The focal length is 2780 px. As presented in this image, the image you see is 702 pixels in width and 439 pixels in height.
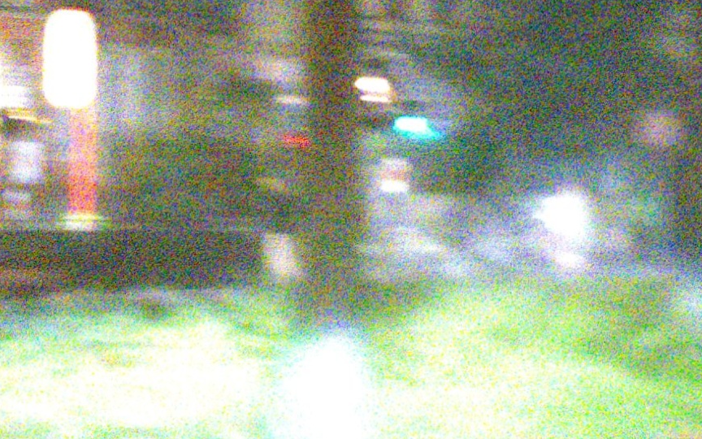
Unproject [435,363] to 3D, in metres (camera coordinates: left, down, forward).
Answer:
(-0.47, 0.80, 15.59)

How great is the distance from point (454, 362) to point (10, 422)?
3.12 meters

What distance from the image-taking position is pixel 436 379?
47.0 ft

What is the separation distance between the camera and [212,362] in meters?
14.6

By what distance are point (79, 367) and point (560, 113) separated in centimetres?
5579

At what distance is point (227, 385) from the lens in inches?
551

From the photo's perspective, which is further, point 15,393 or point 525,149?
point 525,149

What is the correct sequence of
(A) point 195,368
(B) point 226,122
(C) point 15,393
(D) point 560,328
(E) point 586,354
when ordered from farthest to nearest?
(B) point 226,122, (D) point 560,328, (E) point 586,354, (A) point 195,368, (C) point 15,393

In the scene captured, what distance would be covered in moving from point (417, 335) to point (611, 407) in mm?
2018

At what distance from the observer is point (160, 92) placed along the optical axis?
215 feet

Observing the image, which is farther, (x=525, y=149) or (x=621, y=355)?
(x=525, y=149)

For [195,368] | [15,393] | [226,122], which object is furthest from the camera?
[226,122]

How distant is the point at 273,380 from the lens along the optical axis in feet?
45.1

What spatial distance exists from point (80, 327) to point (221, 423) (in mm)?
2433

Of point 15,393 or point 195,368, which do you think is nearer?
point 15,393

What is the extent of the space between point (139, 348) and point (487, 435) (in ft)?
7.82

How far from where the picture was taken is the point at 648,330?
19.3 meters

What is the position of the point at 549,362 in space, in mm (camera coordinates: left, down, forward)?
(-1059, 757, 14811)

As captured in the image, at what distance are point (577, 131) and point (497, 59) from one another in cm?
362

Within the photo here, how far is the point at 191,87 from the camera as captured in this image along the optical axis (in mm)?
66067

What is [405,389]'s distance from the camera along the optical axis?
1385 cm

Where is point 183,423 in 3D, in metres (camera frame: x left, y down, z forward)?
(0.80, 0.97, 13.32)

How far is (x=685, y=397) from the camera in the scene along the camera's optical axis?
1412 cm
